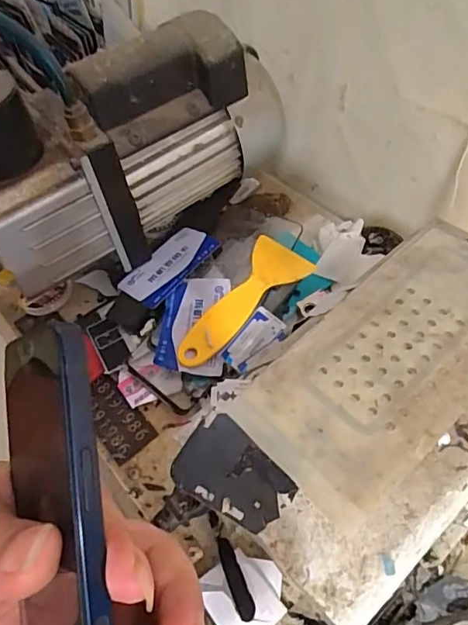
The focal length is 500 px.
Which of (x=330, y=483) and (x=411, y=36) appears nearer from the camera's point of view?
(x=330, y=483)

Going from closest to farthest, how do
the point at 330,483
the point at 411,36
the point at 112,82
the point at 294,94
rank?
the point at 330,483 < the point at 112,82 < the point at 411,36 < the point at 294,94

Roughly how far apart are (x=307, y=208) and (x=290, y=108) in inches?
5.16

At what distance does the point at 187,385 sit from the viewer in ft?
1.270

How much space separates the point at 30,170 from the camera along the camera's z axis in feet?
1.118

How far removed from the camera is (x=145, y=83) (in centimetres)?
36.5

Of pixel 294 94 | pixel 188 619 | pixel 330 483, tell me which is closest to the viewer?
pixel 188 619

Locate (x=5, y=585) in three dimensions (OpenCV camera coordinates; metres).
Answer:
(-0.062, 0.074, 0.138)

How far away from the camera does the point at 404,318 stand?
10.18 inches

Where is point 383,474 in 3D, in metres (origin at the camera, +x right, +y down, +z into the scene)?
(0.063, 0.069, 0.211)

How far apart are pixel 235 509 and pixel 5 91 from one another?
0.287 metres

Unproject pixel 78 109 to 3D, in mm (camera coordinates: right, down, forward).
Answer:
(-104, -136, 332)

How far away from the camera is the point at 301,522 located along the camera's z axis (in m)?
0.255

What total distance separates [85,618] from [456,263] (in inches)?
9.58

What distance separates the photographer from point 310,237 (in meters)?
0.473

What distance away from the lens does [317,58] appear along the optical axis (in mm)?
494

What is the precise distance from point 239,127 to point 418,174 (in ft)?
0.572

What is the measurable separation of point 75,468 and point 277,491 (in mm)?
148

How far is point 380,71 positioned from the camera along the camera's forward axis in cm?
43.4

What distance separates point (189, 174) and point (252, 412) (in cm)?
24.7

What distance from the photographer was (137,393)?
0.387 meters

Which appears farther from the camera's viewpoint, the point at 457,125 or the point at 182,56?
the point at 457,125

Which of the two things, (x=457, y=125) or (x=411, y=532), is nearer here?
(x=411, y=532)
